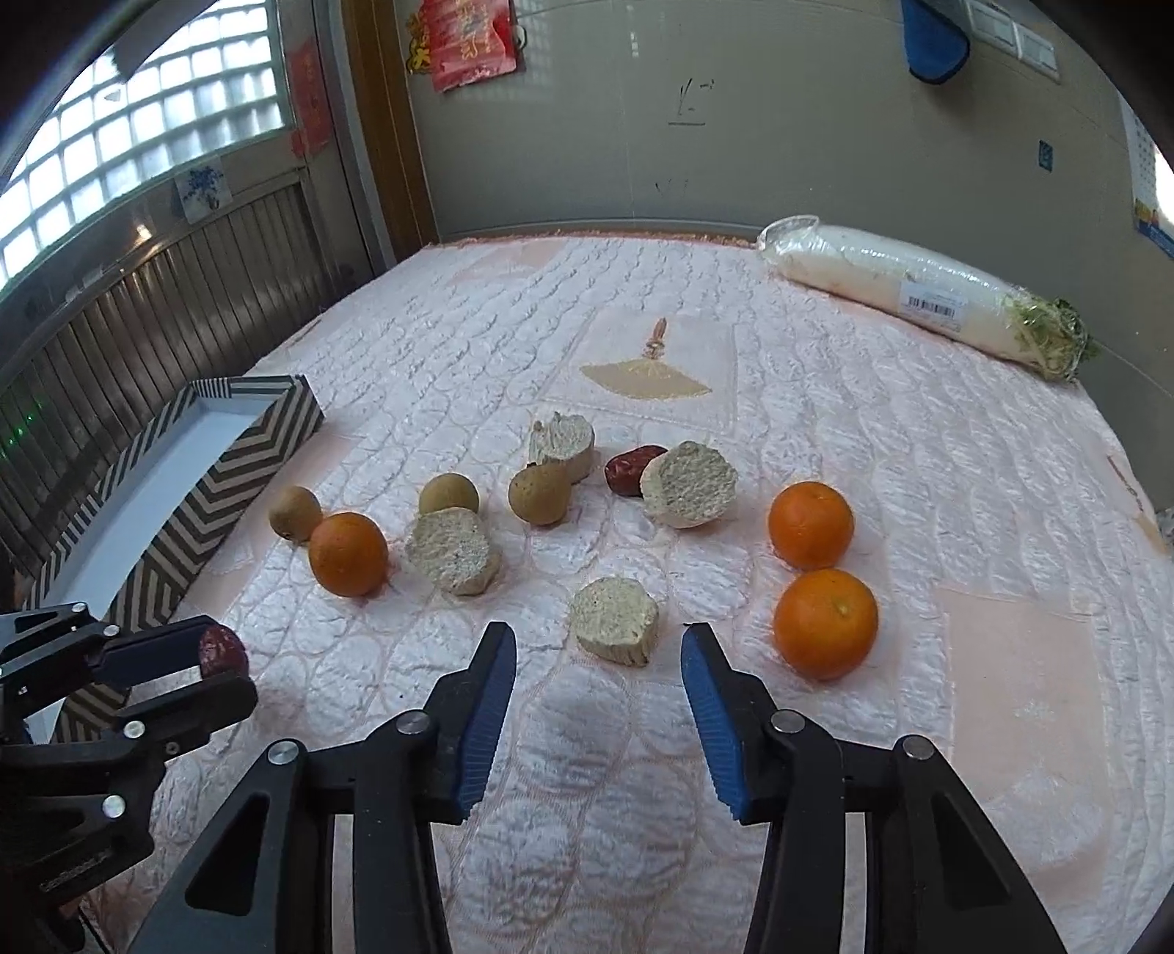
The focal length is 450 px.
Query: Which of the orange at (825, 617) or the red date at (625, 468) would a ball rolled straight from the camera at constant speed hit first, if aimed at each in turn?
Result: the orange
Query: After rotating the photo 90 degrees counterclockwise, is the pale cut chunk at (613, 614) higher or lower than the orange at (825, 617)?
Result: lower
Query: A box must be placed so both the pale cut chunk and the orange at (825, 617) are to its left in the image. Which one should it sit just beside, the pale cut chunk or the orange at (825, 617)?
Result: the orange
